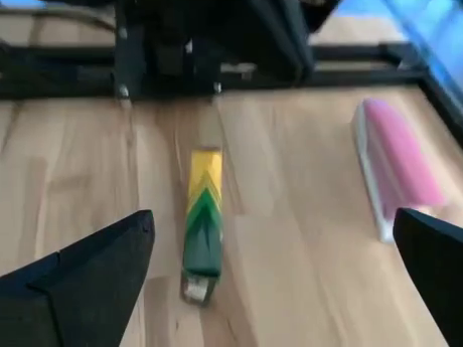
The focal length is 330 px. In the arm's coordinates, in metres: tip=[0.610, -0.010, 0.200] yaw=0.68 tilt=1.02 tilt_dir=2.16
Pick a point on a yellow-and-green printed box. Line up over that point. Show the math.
Yellow-and-green printed box: at (202, 242)
Going straight down, the gripper lands at: (228, 337)
Error right in the picture ≈ -0.027 m
Error up in the picture ≈ 0.043 m
Picture right, in the arm's axes = (cos(yaw), sin(yaw)) = (cos(0.68), sin(0.68)) = (0.778, 0.629)
Picture up, in the arm's axes = (-sin(yaw), cos(yaw)) = (-0.629, 0.778)
Move = error right × picture right + error up × picture up = -0.027 × (0.778, 0.629) + 0.043 × (-0.629, 0.778) = (-0.048, 0.016) m
Target = tip + move = (0.610, -0.010) + (-0.048, 0.016) = (0.562, 0.006) m
Distance to move = √((-0.048)² + 0.016²) = 0.051 m
Lined up before moving (within 0.02 m)? 0.051 ≥ 0.02, so no
